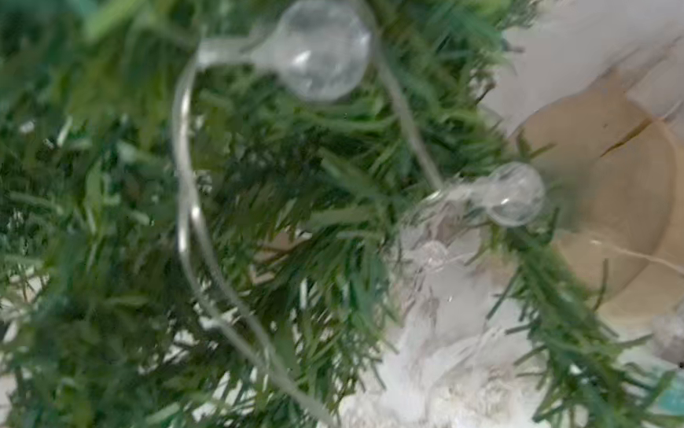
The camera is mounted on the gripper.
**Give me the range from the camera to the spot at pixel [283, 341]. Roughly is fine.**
Roughly 15 centimetres

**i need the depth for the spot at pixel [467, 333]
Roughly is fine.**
Roughly 31 centimetres

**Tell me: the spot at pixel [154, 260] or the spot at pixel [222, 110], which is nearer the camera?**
The spot at pixel [222, 110]

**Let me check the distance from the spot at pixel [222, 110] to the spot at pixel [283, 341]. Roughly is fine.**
Roughly 7 centimetres

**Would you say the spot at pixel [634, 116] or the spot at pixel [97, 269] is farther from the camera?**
The spot at pixel [634, 116]

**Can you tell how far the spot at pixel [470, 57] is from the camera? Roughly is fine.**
Roughly 12 centimetres

